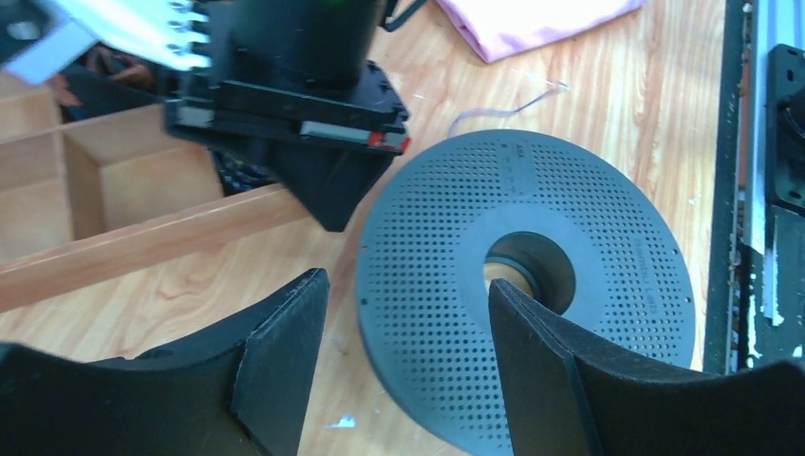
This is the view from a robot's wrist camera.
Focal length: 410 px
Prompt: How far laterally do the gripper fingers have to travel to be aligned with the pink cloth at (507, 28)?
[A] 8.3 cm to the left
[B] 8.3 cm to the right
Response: B

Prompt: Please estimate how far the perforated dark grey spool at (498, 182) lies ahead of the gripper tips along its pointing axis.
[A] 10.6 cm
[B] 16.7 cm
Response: A

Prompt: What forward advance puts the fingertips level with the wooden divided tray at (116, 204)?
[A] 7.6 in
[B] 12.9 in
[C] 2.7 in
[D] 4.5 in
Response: D

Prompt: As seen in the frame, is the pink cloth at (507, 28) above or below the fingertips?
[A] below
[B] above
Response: B

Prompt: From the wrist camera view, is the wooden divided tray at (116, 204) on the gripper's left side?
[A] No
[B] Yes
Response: B

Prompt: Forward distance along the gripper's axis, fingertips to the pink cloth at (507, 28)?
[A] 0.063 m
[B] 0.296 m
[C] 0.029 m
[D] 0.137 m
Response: B

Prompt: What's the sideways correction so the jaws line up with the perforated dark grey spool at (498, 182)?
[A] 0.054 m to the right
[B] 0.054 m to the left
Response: A

